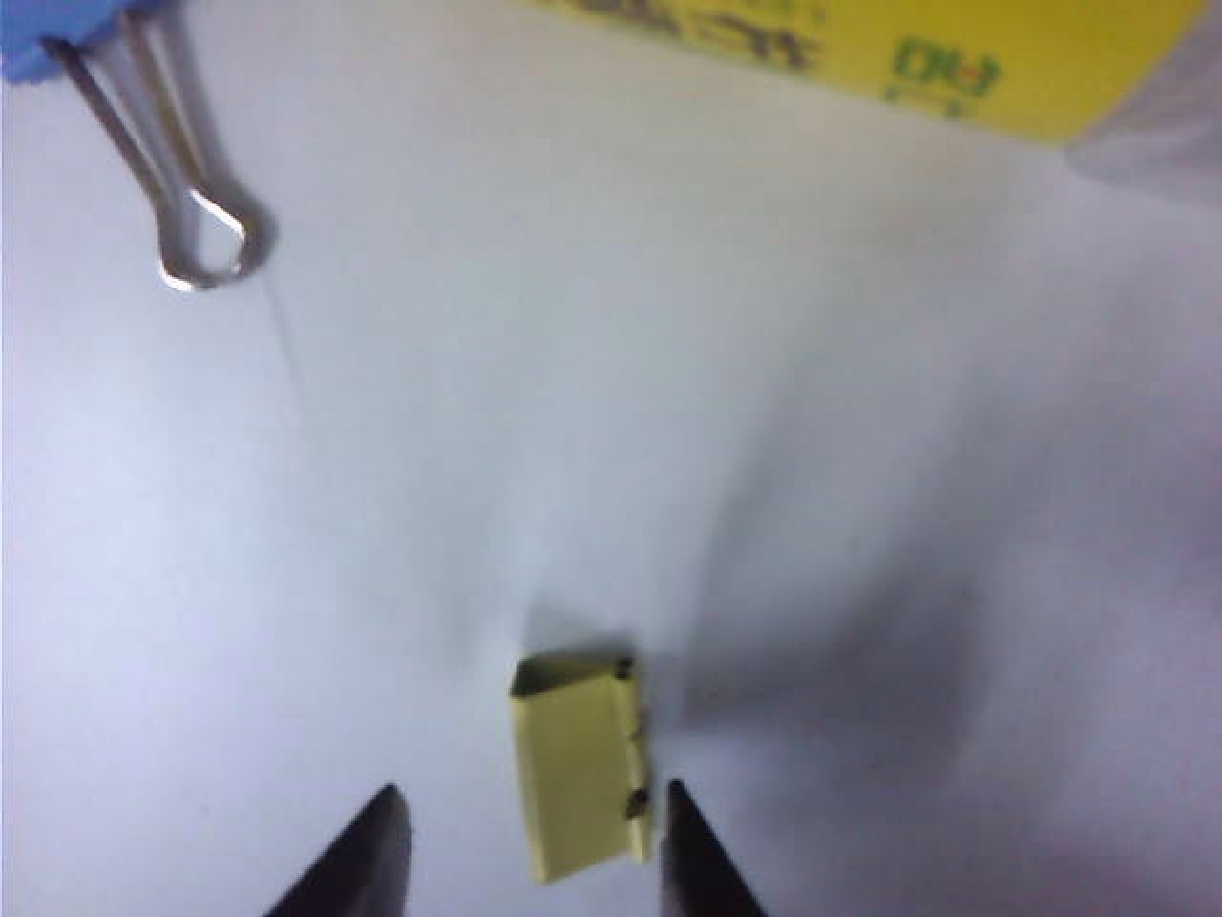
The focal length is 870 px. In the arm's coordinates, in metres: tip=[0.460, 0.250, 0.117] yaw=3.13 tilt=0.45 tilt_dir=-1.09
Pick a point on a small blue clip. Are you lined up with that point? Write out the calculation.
Small blue clip: pixel (60, 37)
Where the gripper would land: (579, 733)
Offset right in the image ≈ -0.067 m
Offset up in the image ≈ 0.085 m
Image right, in the arm's axes = (cos(yaw), sin(yaw)) = (cos(3.13), sin(3.13)) = (-1.000, 0.012)
Image up, in the arm's axes = (-sin(yaw), cos(yaw)) = (-0.012, -1.000)
Move = offset right · image right + offset up · image up = -0.067 · (-1.000, 0.012) + 0.085 · (-0.012, -1.000) = (0.066, -0.086) m
New position = tip + move = (0.460, 0.250) + (0.066, -0.086) = (0.526, 0.164) m
Distance to move = √(0.066² + (-0.086)²) = 0.108 m
Lined up (within 0.02 m)? 0.108 ≥ 0.02, so no
